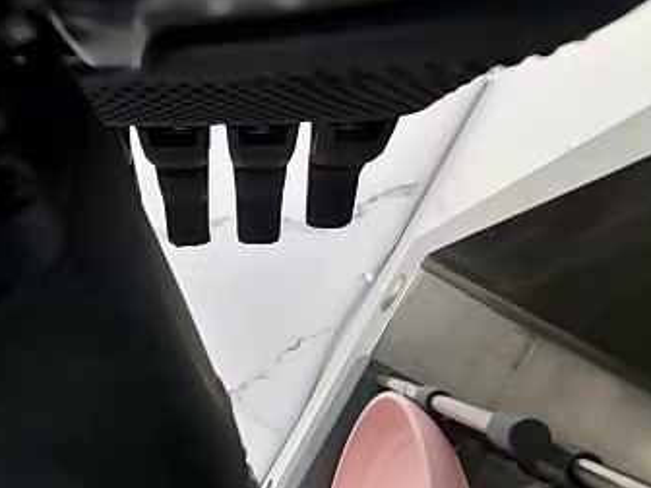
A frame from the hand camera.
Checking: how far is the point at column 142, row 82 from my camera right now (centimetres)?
6.0 centimetres
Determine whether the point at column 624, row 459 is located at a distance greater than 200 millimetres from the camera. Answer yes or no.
yes
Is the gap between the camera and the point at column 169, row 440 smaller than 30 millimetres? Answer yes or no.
no
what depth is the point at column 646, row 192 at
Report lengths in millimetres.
194 millimetres
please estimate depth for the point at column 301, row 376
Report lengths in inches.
20.3 inches
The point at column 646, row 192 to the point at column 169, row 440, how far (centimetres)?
17.9 centimetres
